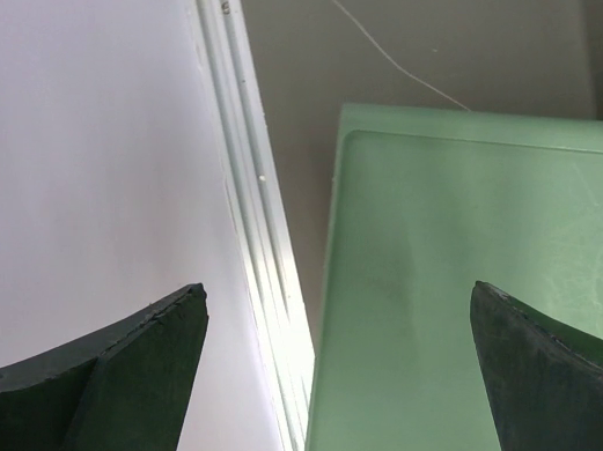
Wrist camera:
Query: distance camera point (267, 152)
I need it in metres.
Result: 0.452 m
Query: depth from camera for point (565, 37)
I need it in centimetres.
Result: 35.1 cm
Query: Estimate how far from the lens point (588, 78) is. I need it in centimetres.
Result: 34.7 cm
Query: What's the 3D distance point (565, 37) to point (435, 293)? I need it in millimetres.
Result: 289 mm
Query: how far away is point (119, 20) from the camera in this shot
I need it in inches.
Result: 15.7 in
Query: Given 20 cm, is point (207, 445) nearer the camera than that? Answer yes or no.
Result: no
